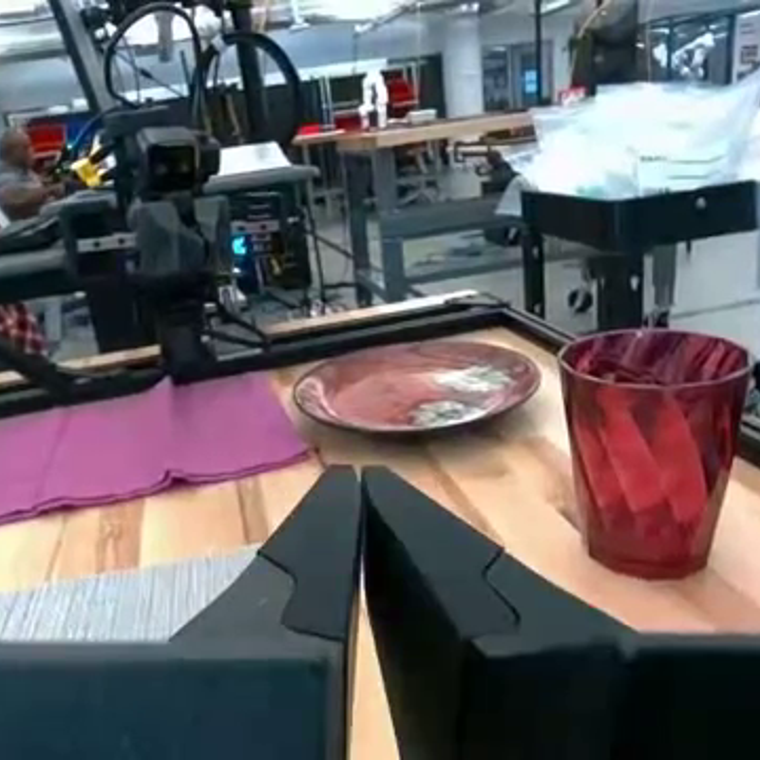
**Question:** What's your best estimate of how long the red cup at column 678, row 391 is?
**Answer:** 5.4 inches

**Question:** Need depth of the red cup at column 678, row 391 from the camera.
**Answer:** 12.7 inches

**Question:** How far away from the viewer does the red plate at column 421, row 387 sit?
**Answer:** 24.6 inches

